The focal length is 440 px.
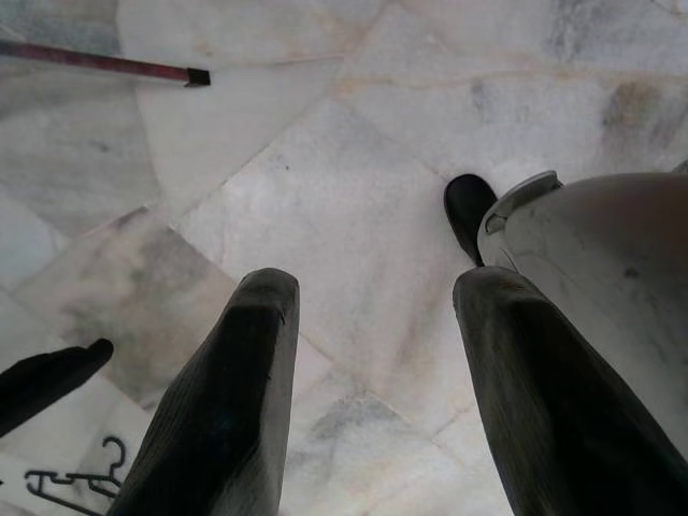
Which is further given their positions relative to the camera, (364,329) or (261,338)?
(364,329)

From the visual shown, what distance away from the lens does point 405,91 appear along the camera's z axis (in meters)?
0.59

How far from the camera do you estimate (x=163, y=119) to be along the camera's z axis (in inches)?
25.41

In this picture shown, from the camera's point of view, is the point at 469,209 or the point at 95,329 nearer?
the point at 469,209

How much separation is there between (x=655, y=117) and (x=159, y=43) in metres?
0.69

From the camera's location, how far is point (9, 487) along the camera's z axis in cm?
84.9

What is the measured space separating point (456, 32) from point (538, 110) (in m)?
0.15

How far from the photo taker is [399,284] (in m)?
0.63

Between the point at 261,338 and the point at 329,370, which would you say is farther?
the point at 329,370

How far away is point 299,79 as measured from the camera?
60.5cm

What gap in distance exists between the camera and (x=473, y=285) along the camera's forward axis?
0.09 meters

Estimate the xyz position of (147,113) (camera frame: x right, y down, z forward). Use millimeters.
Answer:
(-306, -228, 648)

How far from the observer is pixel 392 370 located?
2.143 feet

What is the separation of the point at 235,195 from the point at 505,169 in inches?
15.16

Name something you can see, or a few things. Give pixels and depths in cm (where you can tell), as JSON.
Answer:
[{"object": "black hanger", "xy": [71, 478]}, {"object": "marble floor", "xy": [355, 195], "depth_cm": 62.0}]

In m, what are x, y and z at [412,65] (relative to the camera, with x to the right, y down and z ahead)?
(0.082, -0.268, 0.581)

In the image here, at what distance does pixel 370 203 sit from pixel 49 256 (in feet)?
1.81

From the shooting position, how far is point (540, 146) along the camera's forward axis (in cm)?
57.7
